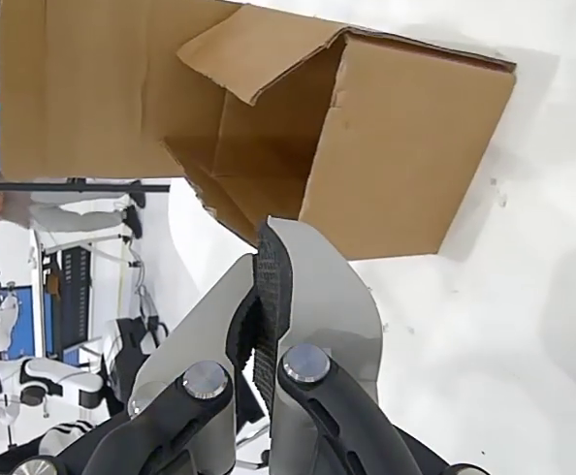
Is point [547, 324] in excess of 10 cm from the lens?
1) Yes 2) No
1) Yes
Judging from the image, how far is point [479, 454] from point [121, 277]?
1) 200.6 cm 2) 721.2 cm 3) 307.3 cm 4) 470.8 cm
3) 307.3 cm
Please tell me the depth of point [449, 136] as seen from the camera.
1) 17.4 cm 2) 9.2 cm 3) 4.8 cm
1) 17.4 cm
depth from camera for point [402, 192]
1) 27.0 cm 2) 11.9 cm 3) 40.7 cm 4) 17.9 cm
4) 17.9 cm
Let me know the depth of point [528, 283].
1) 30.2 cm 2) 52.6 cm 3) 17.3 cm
3) 17.3 cm
